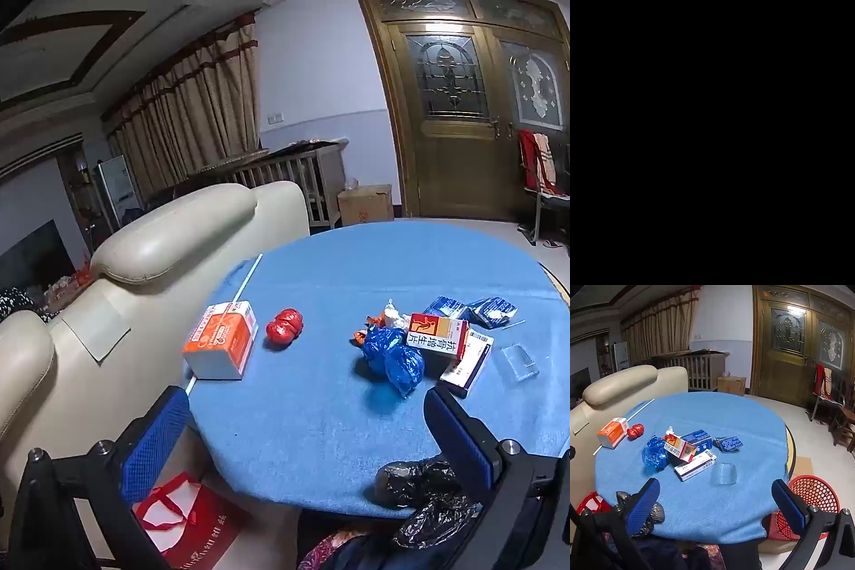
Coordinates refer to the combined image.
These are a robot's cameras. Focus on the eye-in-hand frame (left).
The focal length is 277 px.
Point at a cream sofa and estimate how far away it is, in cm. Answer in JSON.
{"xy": [124, 289], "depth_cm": 50.1}
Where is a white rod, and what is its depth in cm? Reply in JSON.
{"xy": [244, 284], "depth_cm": 70.3}
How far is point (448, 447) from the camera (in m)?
0.08
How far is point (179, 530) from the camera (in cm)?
43.8
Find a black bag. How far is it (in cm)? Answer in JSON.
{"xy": [422, 491], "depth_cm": 19.9}
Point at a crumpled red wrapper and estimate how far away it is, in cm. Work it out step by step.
Pixel: (284, 327)
Edges: (274, 318), (294, 339)
Apparent size = √((294 − 274)² + (339 − 318)²) = 29 px
Actual size ≈ 5.1 cm
Depth = focal length × actual size / apparent size = 277 × 5.1 / 29 = 48.7 cm
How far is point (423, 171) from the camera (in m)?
2.27
